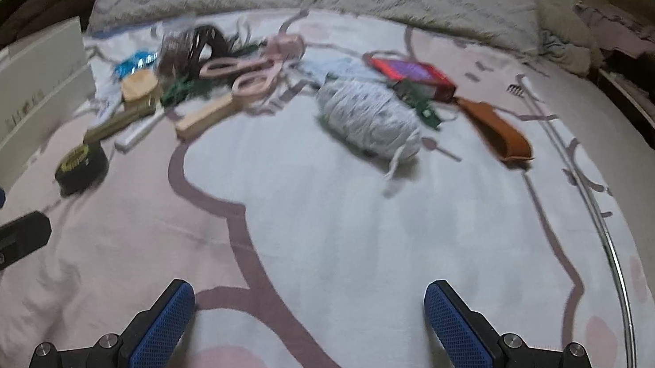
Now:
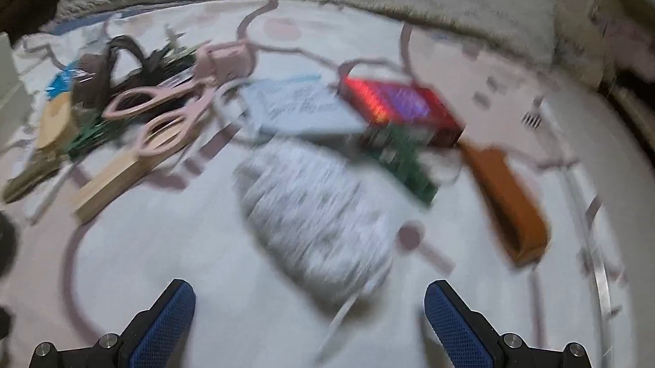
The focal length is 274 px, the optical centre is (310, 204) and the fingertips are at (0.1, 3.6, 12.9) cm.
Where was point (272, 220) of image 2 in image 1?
[348, 110]
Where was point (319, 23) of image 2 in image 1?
[341, 27]
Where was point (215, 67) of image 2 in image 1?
[279, 49]
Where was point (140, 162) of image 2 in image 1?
[236, 101]
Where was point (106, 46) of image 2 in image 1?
[194, 30]
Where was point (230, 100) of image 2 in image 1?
[293, 70]
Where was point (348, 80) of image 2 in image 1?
[373, 58]
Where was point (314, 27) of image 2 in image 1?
[338, 29]
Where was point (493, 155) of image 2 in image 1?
[483, 106]
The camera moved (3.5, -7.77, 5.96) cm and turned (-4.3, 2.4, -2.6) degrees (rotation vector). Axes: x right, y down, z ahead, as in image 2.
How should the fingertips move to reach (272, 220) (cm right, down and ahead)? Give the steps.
Same point in image 1: (348, 110)
Lens distortion: small
With the camera's turn undone = (348, 110) rotated by (4.3, -2.4, 2.6) degrees = (342, 89)
Shift in y = 89 − 220 = -131 px
Pixels from centre = 89 − 204 = -115 px
Depth = (focal length × move down − pixels from centre × move ahead) / shift = (274 × (-7.77) − (-115) × 5.96) / (-131) = (-2128.98 − (-685.4)) / (-131) = -1443.58 / (-131) = 11.0 cm
Right of the camera = (x − centre x) × depth / focal length = (272 − 310) × 11.0 / 274 = -1.5 cm
Down from the camera = (y − centre y) × depth / focal length = (220 − 204) × 11.0 / 274 = 0.6 cm
From the fingertips = (right, down, depth) − fingertips = (-1.5, 0.6, 11.0) − (0.1, 3.6, 12.9) = (-1.6, -3.0, -1.9) cm
Is that point where the fingertips would close? no
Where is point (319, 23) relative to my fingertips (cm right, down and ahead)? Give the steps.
Same point in image 1: (341, 27)
Lens distortion: too large to triangulate
Estimated depth ≈ 25.4 cm
Right of the camera ≈ 1.0 cm
Down from the camera ≈ -19.9 cm
From the fingertips = (right, down, depth) − fingertips = (1.0, -19.9, 25.4) − (0.1, 3.6, 12.9) = (0.9, -23.5, 12.5) cm
Is that point where the fingertips would close? no
